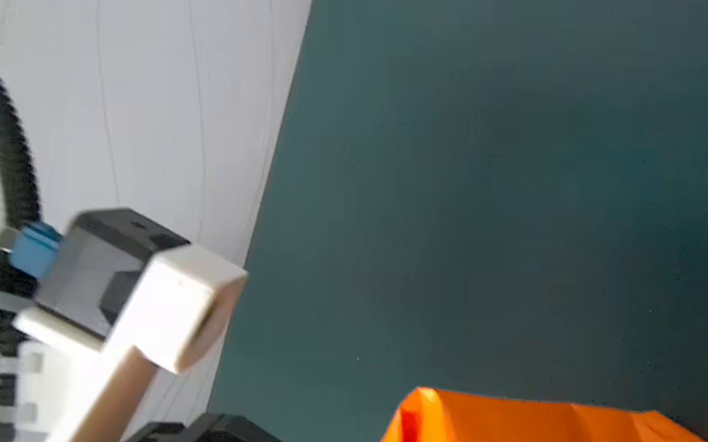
Which is nearer to the camera, would you say: the spot at (643, 345) or the spot at (447, 115)? The spot at (643, 345), I think.
Guess how far the spot at (642, 1) is from the lens. Give it in centimeters. Roughly 31.8 cm.
So how far away from us is the spot at (591, 365) in this picture (centimeters)? About 27.7 cm.
When you look at this photo, can you tell me which of the two, the spot at (14, 7) or the spot at (672, 383), is positioned farther away from the camera that took it? the spot at (14, 7)
Range to the spot at (299, 169) (centimeters)? Its depth is about 68.7 cm.
From the spot at (447, 115), how far is the spot at (299, 169) (centimeters)? About 26.3 cm.
